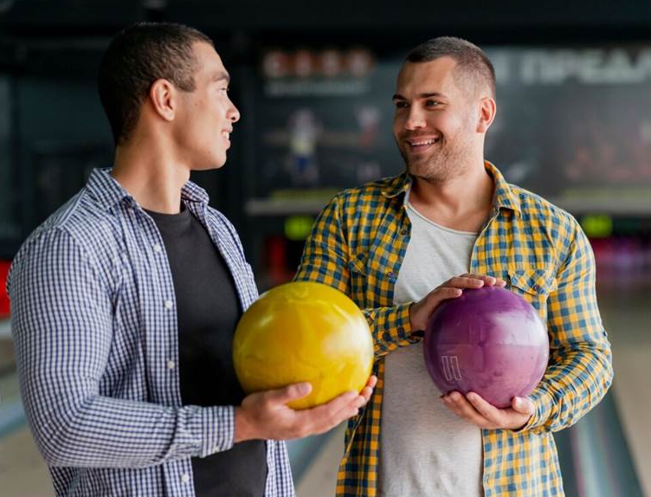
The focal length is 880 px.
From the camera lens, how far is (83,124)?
951 cm

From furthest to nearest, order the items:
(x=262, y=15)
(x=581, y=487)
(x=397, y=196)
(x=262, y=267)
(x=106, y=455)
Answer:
1. (x=262, y=267)
2. (x=262, y=15)
3. (x=581, y=487)
4. (x=397, y=196)
5. (x=106, y=455)

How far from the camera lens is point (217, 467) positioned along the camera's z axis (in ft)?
4.80

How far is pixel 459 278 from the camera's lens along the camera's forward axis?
164 cm

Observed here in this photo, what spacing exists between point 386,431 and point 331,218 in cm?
46

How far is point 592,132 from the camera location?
8790 millimetres

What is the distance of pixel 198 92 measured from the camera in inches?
59.7

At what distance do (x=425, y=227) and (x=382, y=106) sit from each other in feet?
24.0

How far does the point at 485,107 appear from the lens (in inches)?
75.5

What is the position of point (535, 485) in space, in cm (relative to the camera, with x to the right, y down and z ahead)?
(41, 47, 174)

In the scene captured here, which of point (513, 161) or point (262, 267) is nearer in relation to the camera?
point (513, 161)

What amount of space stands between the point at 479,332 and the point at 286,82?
25.6 ft

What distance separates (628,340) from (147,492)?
20.9 feet

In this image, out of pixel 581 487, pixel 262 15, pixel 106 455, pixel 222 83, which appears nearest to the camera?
pixel 106 455

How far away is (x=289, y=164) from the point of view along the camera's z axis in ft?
29.8

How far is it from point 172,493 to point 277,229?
780cm

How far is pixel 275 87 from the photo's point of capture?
9.15m

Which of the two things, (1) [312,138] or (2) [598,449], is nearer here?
(2) [598,449]

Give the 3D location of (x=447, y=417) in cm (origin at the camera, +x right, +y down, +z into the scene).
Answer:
(24, 33, 174)

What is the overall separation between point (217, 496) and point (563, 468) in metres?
3.16

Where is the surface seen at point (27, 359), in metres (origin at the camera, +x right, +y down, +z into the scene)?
(-0.43, 0.16, 1.28)

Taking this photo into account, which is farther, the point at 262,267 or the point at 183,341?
the point at 262,267

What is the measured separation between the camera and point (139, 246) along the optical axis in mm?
1439
